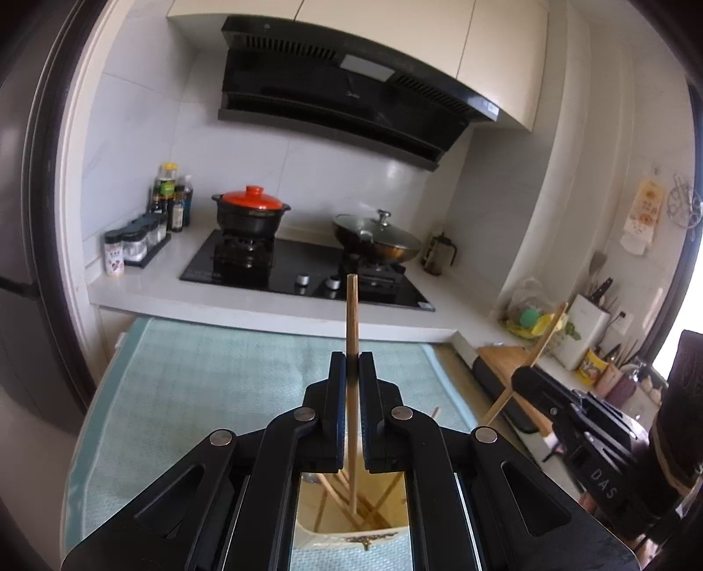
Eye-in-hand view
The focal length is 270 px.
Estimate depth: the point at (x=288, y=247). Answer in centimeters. It's roughly 97.7 centimeters from the lens.
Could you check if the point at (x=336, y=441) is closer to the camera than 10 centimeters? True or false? True
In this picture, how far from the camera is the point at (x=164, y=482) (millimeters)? I'd estimate 44 millimeters.
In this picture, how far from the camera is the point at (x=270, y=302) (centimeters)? 63.0 centimeters.
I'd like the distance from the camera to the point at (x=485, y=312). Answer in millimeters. Maybe 928 millimeters.
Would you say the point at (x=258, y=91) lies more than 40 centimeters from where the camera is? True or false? True
